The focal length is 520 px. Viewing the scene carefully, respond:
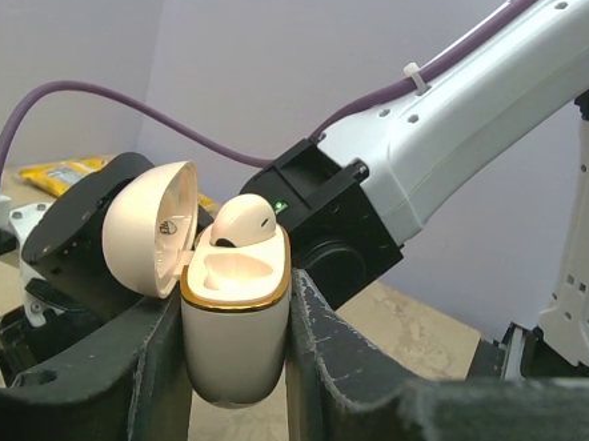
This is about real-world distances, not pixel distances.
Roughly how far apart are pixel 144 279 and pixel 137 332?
12 millimetres

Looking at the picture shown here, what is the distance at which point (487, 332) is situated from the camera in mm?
776

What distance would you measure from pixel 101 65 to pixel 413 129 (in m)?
0.74

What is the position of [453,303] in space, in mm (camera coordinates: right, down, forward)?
(236, 122, 789)

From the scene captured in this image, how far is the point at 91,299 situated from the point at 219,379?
0.14 meters

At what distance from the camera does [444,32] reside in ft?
2.34

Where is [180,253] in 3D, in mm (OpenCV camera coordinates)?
(-27, 8, 121)

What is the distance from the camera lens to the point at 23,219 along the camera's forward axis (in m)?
0.29

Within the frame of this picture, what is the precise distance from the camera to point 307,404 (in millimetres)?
75

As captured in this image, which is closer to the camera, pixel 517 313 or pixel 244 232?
pixel 244 232

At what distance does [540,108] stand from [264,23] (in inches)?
25.49

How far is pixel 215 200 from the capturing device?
0.94 m

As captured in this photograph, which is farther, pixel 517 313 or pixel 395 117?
pixel 517 313

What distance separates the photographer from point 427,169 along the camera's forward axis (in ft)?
0.85

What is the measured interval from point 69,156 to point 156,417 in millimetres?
882

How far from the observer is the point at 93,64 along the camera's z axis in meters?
0.84

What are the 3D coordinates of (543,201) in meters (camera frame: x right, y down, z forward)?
(0.330, -0.025, 0.704)

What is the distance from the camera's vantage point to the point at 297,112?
839mm

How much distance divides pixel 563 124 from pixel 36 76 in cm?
74.1

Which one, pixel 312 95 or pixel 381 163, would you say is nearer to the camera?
pixel 381 163

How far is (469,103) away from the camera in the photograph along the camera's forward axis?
0.839 feet

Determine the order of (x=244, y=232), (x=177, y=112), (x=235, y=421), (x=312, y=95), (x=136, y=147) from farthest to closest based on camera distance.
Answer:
(x=136, y=147) → (x=177, y=112) → (x=312, y=95) → (x=235, y=421) → (x=244, y=232)

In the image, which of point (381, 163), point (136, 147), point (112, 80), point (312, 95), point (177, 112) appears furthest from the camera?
point (136, 147)
